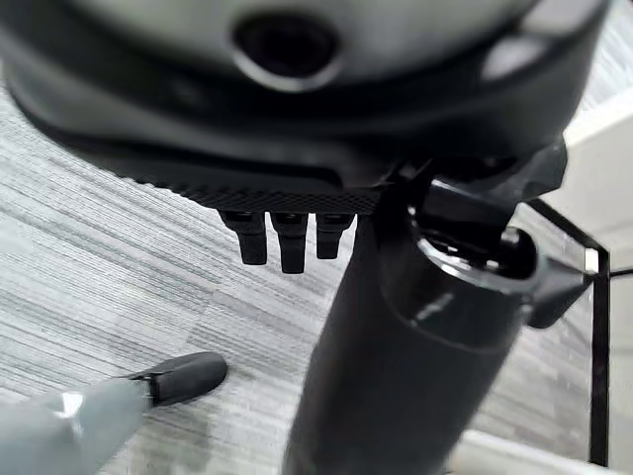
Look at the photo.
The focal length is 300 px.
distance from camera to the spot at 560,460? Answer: 33.8 centimetres
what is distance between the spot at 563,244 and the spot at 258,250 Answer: 99.7 centimetres
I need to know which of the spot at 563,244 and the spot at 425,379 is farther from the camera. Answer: the spot at 563,244
